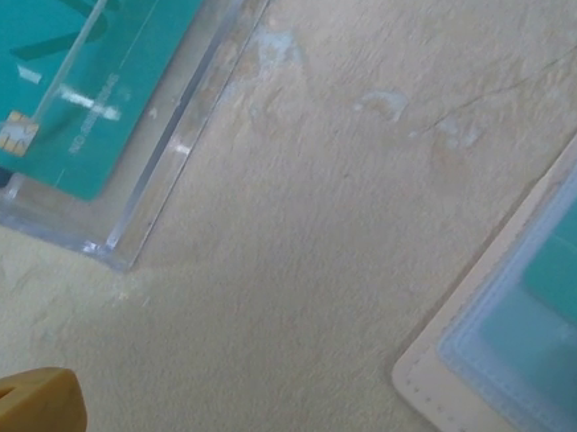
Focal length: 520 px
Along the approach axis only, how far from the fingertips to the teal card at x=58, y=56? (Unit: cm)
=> 8.1
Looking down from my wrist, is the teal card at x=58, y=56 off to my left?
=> yep
